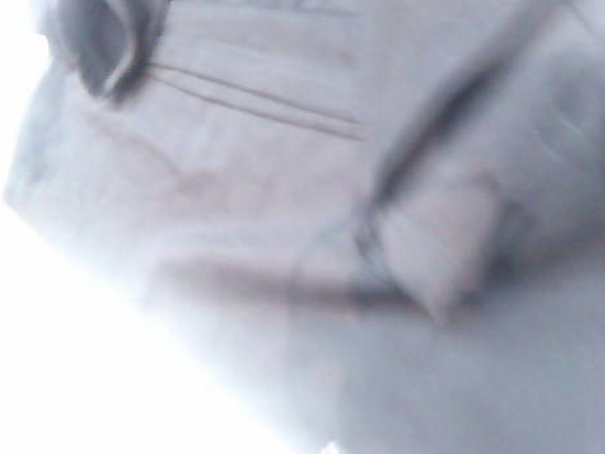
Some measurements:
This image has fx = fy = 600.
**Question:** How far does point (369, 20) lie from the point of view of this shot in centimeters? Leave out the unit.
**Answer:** 26.5

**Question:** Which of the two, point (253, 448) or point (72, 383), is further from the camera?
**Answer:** point (72, 383)

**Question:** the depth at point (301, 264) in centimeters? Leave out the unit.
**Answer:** 27.0

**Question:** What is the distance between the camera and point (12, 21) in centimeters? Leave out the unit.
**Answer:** 56.8

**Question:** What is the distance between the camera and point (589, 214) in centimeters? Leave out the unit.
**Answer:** 19.0

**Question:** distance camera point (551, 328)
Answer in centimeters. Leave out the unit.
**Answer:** 19.5

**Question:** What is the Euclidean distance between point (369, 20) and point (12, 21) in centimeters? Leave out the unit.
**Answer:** 44.5

